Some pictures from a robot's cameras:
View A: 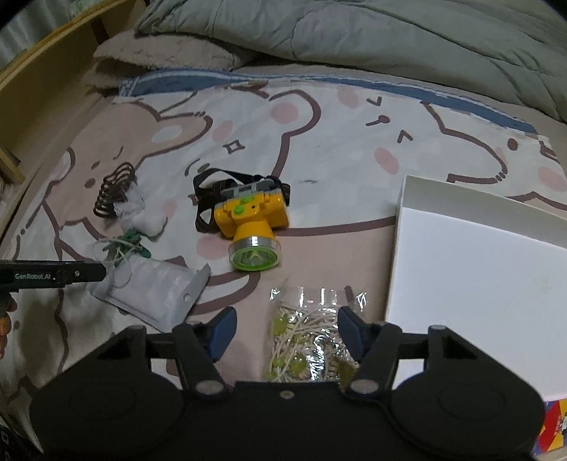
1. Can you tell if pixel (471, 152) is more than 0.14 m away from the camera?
yes
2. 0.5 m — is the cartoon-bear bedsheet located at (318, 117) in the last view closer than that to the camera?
yes
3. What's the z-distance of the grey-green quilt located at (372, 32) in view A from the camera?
0.411 m
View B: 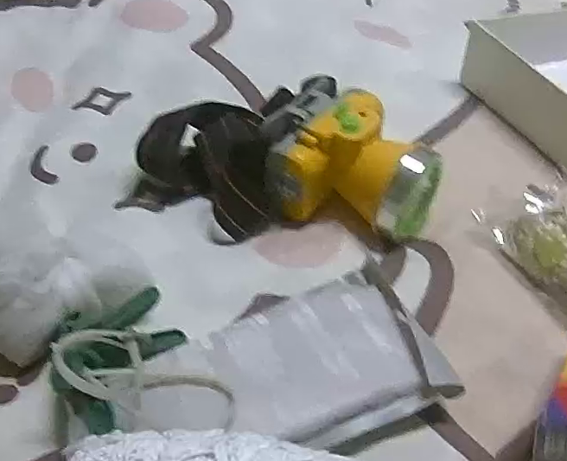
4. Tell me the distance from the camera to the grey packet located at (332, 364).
0.232 m
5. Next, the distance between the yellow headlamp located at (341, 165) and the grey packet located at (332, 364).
0.113 m
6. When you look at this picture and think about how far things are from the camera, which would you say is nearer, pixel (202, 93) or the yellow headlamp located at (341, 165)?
the yellow headlamp located at (341, 165)
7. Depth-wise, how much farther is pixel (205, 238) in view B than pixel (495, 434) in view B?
0.068 m
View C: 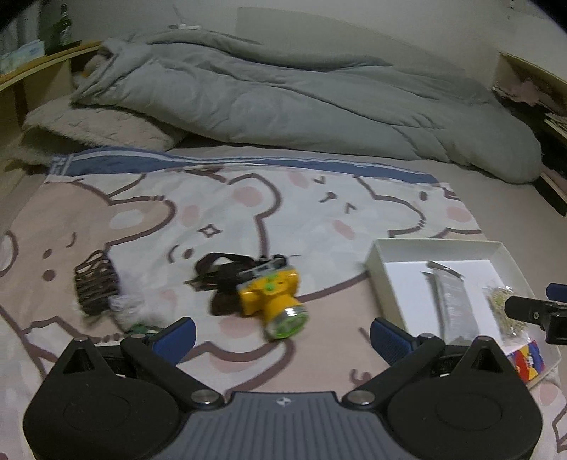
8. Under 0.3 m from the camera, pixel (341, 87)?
no
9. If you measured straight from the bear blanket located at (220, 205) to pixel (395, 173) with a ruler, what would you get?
0.421 m
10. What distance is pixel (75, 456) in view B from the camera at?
0.124 m
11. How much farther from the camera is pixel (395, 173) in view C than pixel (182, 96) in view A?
0.130 m
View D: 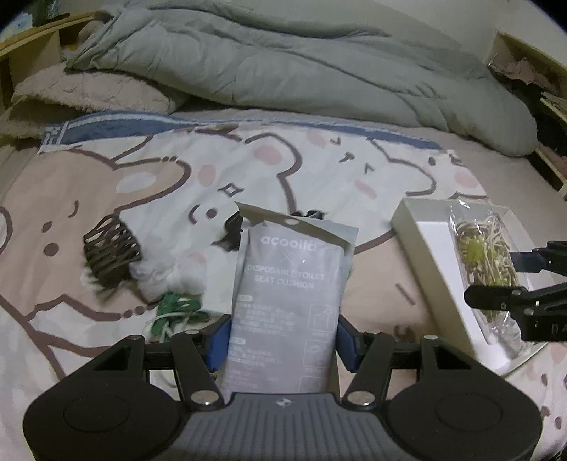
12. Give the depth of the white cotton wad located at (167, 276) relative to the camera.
0.241 m
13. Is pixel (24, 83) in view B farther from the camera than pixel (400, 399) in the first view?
yes
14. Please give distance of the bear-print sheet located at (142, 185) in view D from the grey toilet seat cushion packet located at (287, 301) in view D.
0.329 m
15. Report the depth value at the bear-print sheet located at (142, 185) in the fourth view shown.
0.345 m
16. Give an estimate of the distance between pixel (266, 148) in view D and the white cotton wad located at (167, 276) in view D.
0.275 m
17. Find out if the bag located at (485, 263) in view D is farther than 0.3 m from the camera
no
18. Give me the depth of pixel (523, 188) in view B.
0.354 m
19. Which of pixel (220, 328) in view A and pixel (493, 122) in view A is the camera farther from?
pixel (493, 122) in view A
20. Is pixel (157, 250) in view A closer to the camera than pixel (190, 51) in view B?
yes
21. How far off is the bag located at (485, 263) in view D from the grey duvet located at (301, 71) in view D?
0.620 m
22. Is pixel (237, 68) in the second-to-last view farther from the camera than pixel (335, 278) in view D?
yes
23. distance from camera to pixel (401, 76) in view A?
0.457 m
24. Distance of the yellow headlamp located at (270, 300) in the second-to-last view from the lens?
0.285 m
